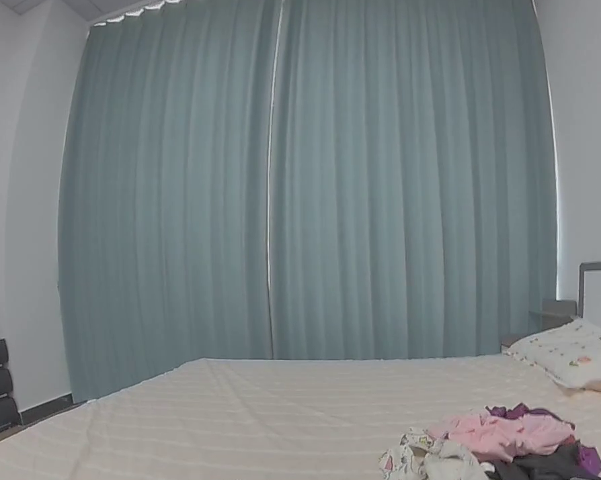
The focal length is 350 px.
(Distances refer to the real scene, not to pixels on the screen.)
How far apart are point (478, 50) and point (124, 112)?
2364mm

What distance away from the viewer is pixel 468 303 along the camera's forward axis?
5.836ft

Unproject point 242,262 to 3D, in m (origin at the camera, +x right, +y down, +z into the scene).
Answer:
(-0.342, 0.124, 2.105)

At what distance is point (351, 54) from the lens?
210.5 cm

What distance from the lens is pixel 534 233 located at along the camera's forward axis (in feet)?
5.723

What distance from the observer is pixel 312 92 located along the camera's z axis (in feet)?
6.971

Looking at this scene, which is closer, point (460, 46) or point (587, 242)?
point (587, 242)

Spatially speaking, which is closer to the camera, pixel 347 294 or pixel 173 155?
pixel 347 294

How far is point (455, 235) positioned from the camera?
1.840m

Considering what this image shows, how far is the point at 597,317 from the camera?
1166mm

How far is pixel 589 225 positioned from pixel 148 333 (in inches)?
104.21

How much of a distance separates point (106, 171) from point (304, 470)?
2.468 metres

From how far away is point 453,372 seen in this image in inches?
47.27

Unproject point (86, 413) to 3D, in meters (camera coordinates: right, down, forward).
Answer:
(-0.694, 0.485, 0.959)

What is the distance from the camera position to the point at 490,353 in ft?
5.641

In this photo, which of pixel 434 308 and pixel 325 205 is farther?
pixel 325 205

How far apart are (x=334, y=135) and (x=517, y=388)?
5.450ft

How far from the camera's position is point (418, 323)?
1827mm

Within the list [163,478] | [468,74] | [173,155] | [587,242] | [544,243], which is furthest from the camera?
[173,155]

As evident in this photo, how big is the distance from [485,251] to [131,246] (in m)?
2.213

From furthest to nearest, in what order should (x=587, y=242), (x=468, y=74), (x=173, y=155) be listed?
(x=173, y=155) > (x=468, y=74) > (x=587, y=242)

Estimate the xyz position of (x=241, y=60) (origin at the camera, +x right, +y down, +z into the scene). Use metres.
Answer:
(-0.422, -1.163, 2.266)

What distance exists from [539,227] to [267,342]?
5.714 ft
